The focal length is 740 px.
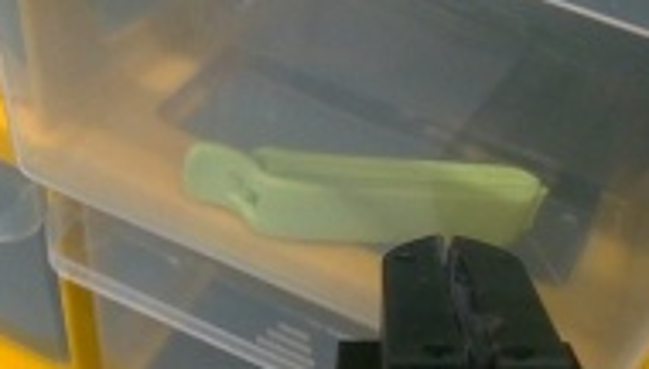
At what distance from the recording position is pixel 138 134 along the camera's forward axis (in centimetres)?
14.5

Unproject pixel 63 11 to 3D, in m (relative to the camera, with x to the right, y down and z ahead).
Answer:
(-0.045, -0.030, 0.135)

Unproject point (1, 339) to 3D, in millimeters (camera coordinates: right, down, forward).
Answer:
(-95, 46, 221)

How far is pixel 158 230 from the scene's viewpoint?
14.4 centimetres

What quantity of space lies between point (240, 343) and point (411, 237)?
4.9 cm

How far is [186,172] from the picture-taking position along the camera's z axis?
0.143 meters

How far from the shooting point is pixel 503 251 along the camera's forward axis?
0.113 meters

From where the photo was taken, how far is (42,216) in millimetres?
162

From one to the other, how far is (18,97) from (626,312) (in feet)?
0.380

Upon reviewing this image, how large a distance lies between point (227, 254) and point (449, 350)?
0.067 metres

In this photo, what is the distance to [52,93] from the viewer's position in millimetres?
146

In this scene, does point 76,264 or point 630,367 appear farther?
point 76,264

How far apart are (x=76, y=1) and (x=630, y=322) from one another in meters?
0.106

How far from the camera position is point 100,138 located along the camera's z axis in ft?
0.485

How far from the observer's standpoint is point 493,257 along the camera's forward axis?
10.9 centimetres

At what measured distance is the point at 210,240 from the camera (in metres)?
0.142

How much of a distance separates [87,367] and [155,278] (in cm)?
6.5

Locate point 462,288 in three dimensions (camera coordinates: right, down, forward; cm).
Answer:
(1.9, 1.4, 9.8)
